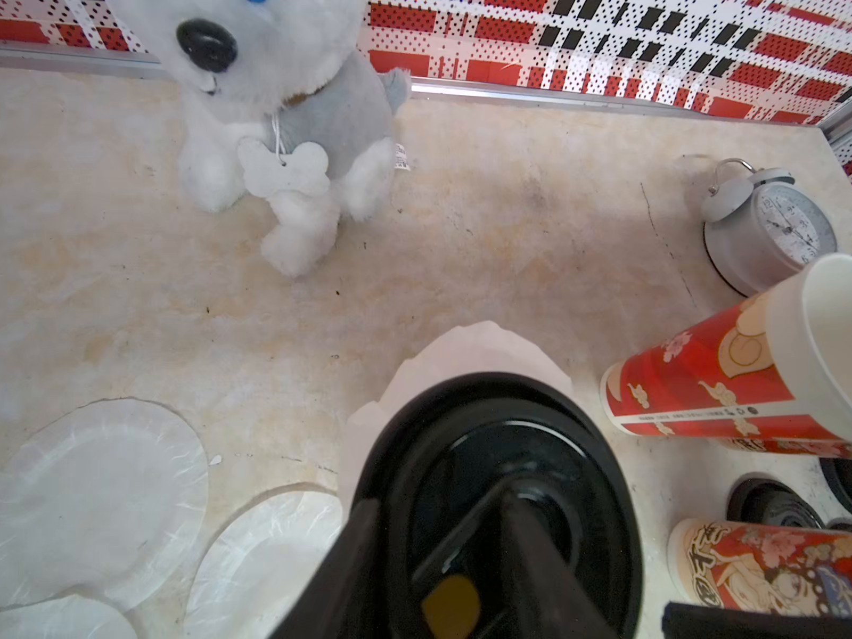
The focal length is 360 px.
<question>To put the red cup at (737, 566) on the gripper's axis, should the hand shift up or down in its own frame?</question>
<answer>down</answer>
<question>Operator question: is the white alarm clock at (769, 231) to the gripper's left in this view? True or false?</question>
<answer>False.</answer>
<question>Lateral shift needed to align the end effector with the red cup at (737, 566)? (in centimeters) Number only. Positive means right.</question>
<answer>19.2</answer>
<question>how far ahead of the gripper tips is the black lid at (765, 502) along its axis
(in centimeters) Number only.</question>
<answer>14.1</answer>
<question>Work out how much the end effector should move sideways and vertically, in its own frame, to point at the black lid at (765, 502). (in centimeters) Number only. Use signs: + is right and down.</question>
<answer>[27.6, 18.1]</answer>
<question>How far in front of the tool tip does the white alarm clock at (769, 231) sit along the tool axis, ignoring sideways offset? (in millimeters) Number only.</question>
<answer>294</answer>
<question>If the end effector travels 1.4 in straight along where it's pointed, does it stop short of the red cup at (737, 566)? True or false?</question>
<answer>True.</answer>
